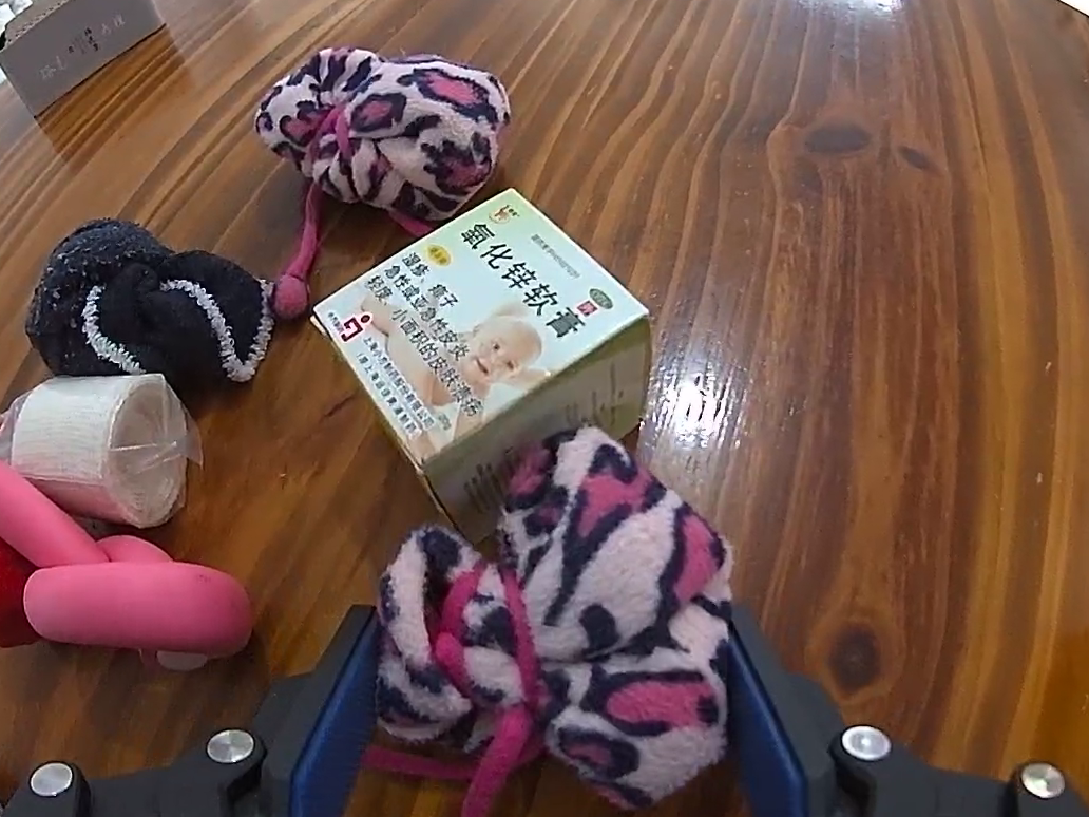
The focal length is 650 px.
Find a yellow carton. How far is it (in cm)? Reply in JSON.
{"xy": [491, 338], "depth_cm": 11.3}
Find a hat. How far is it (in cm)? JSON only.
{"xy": [115, 304], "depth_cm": 14.0}
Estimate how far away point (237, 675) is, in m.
0.134
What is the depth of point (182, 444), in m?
0.148
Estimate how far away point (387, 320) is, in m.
0.117
